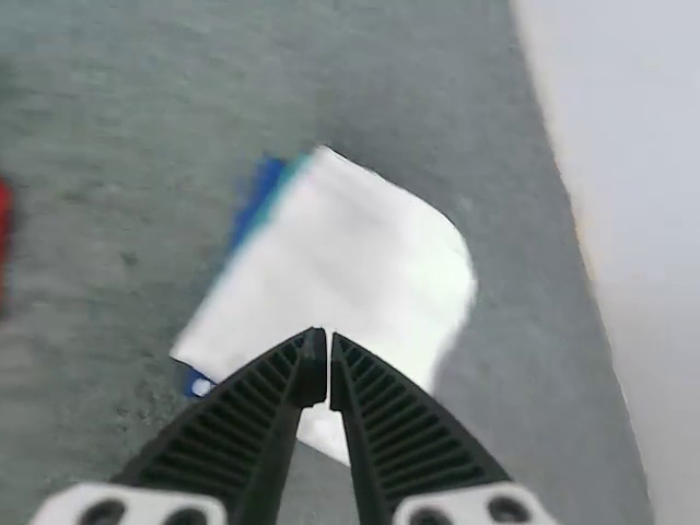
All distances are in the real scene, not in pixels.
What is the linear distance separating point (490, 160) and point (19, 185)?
0.361 meters

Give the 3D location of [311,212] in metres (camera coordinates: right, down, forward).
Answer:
(-0.023, -0.030, 0.322)

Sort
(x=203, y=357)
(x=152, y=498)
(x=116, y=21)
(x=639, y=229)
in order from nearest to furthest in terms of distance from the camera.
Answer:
1. (x=152, y=498)
2. (x=203, y=357)
3. (x=116, y=21)
4. (x=639, y=229)

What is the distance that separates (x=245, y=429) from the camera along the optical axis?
0.094 m

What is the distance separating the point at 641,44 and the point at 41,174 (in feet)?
1.525

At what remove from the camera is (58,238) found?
30.9 centimetres

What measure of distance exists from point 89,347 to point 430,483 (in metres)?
0.279

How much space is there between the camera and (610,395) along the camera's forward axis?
43.6cm

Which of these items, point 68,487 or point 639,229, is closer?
point 68,487

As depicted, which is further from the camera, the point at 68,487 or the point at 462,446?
the point at 68,487

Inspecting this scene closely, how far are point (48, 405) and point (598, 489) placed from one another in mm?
413

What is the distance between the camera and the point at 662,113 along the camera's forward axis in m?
0.402

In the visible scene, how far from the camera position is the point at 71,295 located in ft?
1.000

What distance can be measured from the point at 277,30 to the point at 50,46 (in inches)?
6.33

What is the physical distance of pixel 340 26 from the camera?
41.6cm

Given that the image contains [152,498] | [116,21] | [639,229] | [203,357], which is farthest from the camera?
[639,229]

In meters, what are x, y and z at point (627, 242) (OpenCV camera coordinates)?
(0.248, -0.014, 0.439)

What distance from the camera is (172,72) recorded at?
0.357 metres

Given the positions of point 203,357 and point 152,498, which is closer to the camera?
point 152,498

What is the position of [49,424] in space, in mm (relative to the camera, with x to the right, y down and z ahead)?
(-170, 96, 287)

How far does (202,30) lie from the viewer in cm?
37.2

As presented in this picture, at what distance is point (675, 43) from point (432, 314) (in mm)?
298

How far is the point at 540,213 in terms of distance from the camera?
0.452 m
